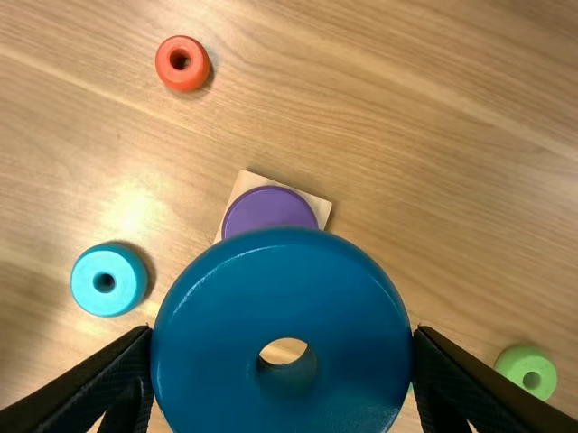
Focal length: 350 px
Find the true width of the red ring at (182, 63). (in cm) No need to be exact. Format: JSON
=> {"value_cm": 4}
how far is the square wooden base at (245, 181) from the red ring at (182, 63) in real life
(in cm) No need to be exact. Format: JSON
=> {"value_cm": 12}
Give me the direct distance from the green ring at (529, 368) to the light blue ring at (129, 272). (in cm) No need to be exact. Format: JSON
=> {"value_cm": 37}
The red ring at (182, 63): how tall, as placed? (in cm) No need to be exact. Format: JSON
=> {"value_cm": 2}
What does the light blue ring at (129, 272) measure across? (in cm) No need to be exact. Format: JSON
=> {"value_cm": 6}
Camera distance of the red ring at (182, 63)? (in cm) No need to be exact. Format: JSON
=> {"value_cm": 30}
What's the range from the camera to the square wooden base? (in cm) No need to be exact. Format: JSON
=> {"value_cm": 29}
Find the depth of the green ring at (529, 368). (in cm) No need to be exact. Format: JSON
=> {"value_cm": 32}
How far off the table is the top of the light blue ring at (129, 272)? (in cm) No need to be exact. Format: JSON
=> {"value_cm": 2}
